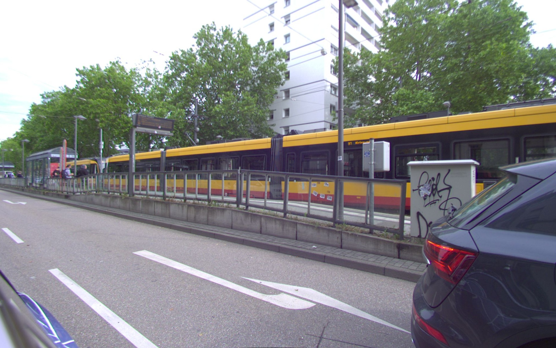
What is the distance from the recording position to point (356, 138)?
11281mm

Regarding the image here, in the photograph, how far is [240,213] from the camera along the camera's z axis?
22.4 feet

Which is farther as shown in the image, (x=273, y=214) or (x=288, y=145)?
(x=288, y=145)

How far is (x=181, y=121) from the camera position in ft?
114

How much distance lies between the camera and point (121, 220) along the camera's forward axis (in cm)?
978

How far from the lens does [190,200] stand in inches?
337

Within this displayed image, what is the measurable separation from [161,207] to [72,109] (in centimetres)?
4304

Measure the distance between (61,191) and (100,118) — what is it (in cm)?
2434

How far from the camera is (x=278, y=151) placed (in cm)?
1402

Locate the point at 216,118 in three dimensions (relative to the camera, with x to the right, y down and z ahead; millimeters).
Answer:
(-6826, -6324, 34566)

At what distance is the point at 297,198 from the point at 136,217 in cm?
662

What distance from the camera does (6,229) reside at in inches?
336

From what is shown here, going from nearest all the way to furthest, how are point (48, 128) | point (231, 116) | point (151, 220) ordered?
point (151, 220)
point (231, 116)
point (48, 128)

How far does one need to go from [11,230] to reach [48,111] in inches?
1993

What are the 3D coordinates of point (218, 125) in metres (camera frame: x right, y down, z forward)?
(-7.35, -6.23, 38.74)

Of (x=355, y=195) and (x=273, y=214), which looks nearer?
(x=273, y=214)

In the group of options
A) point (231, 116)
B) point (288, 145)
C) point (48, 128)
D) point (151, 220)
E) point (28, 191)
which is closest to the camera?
point (151, 220)

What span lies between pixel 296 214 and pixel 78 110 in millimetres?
54559

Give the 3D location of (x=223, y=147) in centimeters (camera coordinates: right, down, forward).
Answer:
(-288, -143, 1666)

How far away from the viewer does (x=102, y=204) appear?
12808 mm

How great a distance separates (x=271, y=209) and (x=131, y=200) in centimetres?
698

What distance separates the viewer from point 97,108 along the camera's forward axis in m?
37.6

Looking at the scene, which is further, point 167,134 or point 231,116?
point 231,116
